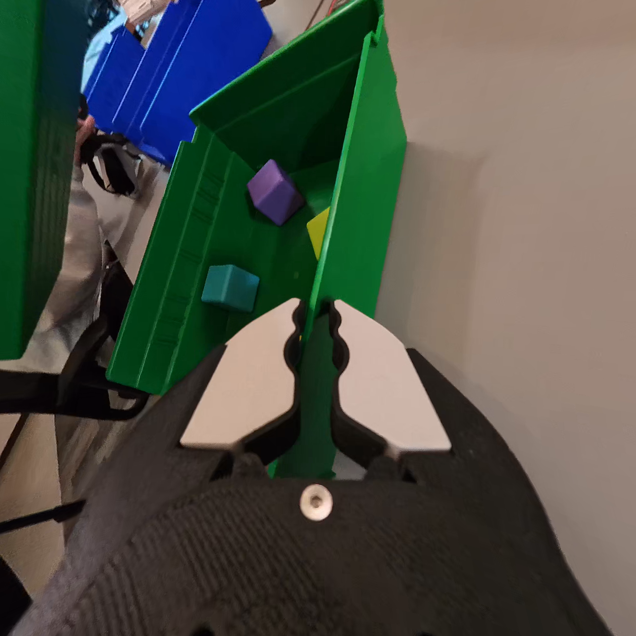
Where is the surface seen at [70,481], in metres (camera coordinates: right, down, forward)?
(-1.906, 1.257, 2.056)

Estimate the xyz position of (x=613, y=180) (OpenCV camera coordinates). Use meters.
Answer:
(0.173, -0.081, 0.156)

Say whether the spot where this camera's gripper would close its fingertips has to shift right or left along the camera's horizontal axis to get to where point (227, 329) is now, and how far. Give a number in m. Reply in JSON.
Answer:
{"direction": "left", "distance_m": 0.105}

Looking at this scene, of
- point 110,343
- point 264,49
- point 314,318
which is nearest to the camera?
point 314,318

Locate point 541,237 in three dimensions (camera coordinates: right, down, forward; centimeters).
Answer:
(14.2, -5.1, 16.9)

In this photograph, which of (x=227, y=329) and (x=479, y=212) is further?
(x=227, y=329)

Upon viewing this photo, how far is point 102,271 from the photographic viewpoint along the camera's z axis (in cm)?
61.0

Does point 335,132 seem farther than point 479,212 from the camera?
Yes

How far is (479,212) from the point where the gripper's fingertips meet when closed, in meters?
0.144

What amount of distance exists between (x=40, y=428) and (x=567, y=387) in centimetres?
410.1

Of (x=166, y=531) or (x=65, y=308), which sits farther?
(x=65, y=308)

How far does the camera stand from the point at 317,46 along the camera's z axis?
187 mm

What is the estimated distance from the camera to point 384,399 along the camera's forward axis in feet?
0.251

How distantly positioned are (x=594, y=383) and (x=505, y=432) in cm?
5.1

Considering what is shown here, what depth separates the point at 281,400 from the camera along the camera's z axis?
75 millimetres

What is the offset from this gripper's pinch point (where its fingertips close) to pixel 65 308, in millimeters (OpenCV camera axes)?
(-540, -13, 425)

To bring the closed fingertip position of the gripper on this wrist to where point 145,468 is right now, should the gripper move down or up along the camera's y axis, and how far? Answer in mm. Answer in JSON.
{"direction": "down", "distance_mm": 40}

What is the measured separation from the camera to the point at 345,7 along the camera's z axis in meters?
0.165

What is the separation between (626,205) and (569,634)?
8.23 inches

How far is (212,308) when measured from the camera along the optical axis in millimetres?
297

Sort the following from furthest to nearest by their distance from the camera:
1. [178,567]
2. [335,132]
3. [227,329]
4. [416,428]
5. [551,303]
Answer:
1. [227,329]
2. [335,132]
3. [551,303]
4. [416,428]
5. [178,567]

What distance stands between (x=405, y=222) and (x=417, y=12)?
23.7 centimetres

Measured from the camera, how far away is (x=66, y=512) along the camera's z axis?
729 millimetres

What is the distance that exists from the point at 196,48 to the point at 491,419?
0.585m

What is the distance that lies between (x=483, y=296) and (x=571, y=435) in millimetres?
89

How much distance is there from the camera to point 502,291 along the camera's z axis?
0.572 feet

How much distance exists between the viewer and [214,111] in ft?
0.841
